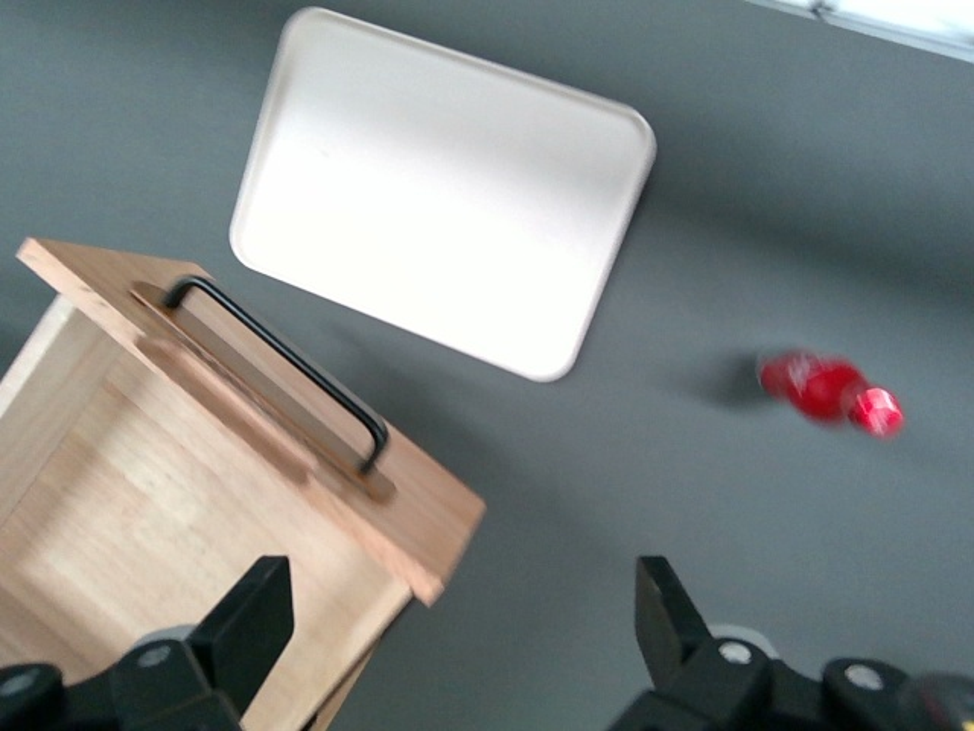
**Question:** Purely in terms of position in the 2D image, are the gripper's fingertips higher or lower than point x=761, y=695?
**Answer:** Higher.

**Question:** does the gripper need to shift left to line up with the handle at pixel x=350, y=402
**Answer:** Yes

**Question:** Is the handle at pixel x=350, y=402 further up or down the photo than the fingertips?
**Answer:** Up.

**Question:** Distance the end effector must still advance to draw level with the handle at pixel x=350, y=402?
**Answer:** Approx. 203 millimetres.

